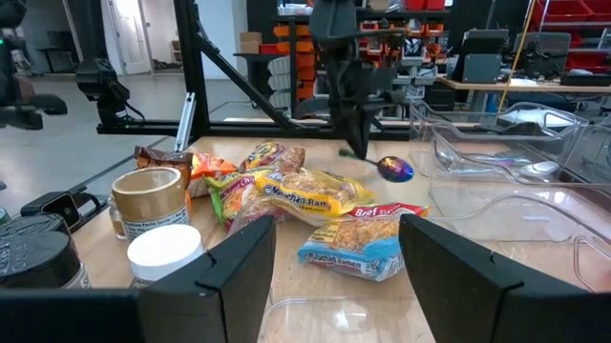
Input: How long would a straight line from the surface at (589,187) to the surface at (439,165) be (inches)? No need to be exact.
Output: 10
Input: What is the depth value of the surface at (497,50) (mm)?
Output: 2143
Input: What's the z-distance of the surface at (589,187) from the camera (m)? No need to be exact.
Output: 0.48
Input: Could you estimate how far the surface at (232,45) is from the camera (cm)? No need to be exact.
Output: 391
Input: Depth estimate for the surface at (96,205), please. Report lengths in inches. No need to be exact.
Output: 18
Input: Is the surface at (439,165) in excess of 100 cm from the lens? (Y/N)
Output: N
